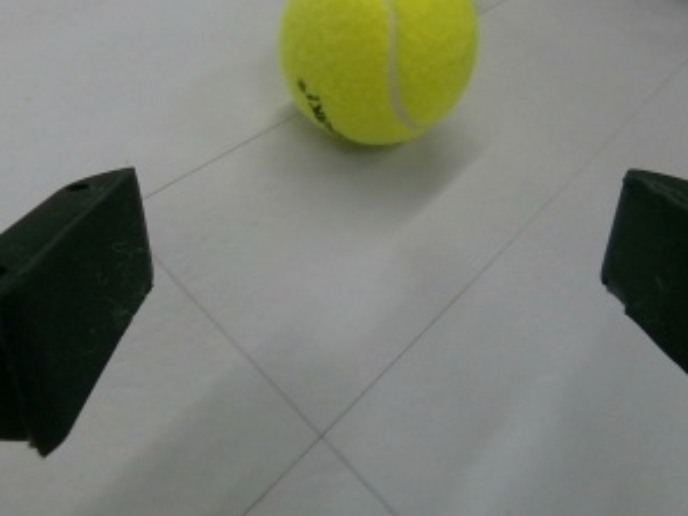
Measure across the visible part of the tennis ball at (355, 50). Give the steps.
Actual size ≈ 6.0 cm
Edge pixels: (281, 50), (474, 50)
Size in the image = 474 − 281 = 193 px
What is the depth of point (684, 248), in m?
0.08
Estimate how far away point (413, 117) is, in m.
0.16
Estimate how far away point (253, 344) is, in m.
0.14
